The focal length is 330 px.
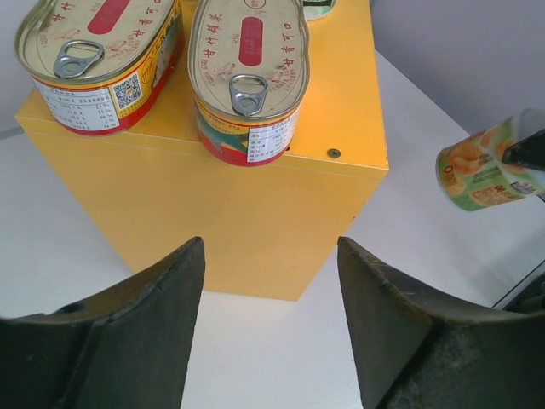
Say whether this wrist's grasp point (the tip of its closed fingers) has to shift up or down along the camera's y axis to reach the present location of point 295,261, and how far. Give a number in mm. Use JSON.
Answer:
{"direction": "down", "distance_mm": 43}

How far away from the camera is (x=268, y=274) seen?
0.415m

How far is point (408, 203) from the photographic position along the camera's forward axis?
634mm

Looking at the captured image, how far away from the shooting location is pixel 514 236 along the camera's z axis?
62.5cm

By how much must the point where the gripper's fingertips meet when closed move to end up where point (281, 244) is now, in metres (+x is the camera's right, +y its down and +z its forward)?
(0.009, 0.020, 0.181)

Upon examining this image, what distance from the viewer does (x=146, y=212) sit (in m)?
0.295

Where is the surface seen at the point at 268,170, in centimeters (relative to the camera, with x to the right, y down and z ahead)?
(-0.4, -2.3, 22.7)

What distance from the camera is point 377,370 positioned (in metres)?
0.093

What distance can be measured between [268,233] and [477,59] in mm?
694

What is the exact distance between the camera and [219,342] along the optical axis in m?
0.474

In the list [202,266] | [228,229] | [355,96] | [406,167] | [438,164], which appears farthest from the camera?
[406,167]

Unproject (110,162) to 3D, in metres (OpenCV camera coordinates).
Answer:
(-0.117, -0.030, 0.233)

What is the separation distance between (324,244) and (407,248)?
324 millimetres

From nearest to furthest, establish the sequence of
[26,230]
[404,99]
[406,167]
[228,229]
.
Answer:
[228,229]
[26,230]
[406,167]
[404,99]

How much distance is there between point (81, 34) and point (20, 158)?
0.522 m

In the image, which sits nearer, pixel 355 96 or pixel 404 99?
pixel 355 96

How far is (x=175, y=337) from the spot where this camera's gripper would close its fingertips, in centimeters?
5.8

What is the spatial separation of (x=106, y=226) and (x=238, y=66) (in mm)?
225

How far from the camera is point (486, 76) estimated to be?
2.343ft

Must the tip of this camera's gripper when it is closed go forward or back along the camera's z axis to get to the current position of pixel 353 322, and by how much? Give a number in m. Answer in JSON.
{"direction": "back", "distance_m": 0.029}

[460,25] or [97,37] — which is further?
[460,25]

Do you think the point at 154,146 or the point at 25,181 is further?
the point at 25,181

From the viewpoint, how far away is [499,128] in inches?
11.37

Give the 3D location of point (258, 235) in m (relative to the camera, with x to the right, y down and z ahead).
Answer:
(-0.016, 0.029, 0.317)

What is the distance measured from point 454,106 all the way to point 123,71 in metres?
0.834

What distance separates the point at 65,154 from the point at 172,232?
125 millimetres

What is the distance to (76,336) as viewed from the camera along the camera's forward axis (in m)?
0.053
